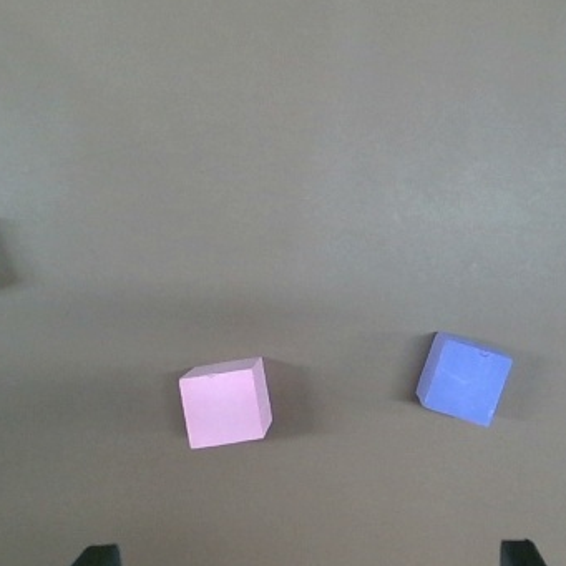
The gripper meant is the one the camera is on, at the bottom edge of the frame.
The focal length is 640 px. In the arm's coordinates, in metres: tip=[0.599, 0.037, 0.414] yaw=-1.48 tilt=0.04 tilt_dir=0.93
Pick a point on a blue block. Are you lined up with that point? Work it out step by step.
Blue block: pixel (463, 375)
Going straight down, the gripper lands at: (354, 341)
Gap right in the picture: about 0.089 m
Gap up in the picture: about -0.021 m
Picture right, in the arm's axes = (cos(yaw), sin(yaw)) = (cos(-1.48), sin(-1.48)) = (0.091, -0.996)
Picture up, in the arm's axes = (-sin(yaw), cos(yaw)) = (0.996, 0.091)
Move = gap right * picture right + gap up * picture up = 0.089 * (0.091, -0.996) + (-0.021) * (0.996, 0.091) = (-0.013, -0.091) m
Target = tip + move = (0.599, 0.037) + (-0.013, -0.091) = (0.586, -0.054) m
Length of the move = sqrt((-0.013)^2 + (-0.091)^2) = 0.092 m
Lined up (within 0.02 m)? 0.092 >= 0.02, so no
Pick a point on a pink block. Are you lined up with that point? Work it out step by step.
Pink block: pixel (224, 395)
Going straight down, the gripper lands at: (354, 341)
Gap right in the picture: about -0.105 m
Gap up in the picture: about -0.035 m
Picture right, in the arm's axes = (cos(yaw), sin(yaw)) = (cos(-1.48), sin(-1.48)) = (0.091, -0.996)
Picture up, in the arm's axes = (-sin(yaw), cos(yaw)) = (0.996, 0.091)
Move = gap right * picture right + gap up * picture up = -0.105 * (0.091, -0.996) + (-0.035) * (0.996, 0.091) = (-0.044, 0.101) m
Target = tip + move = (0.599, 0.037) + (-0.044, 0.101) = (0.555, 0.138) m
Length of the move = sqrt((-0.044)^2 + 0.101^2) = 0.110 m
Lined up (within 0.02 m)? 0.110 >= 0.02, so no
